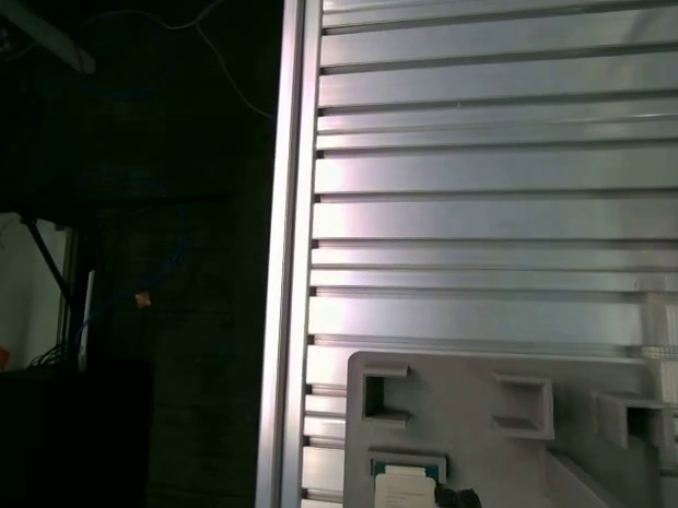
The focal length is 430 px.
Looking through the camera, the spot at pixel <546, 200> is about 337 millimeters away.
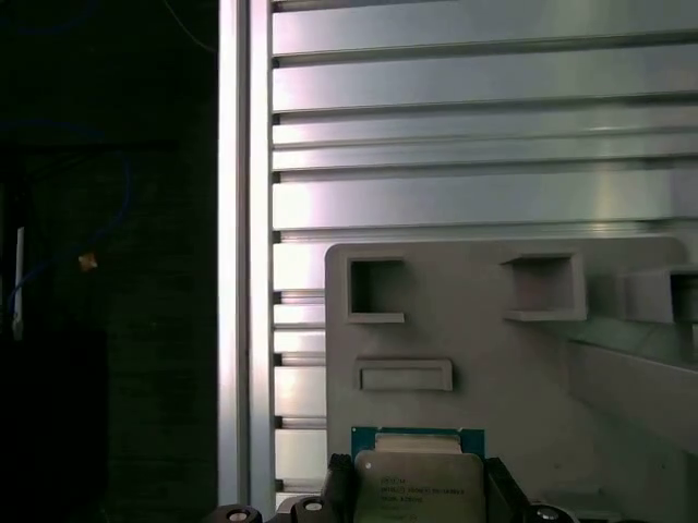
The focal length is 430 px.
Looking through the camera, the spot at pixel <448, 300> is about 264 millimeters away.
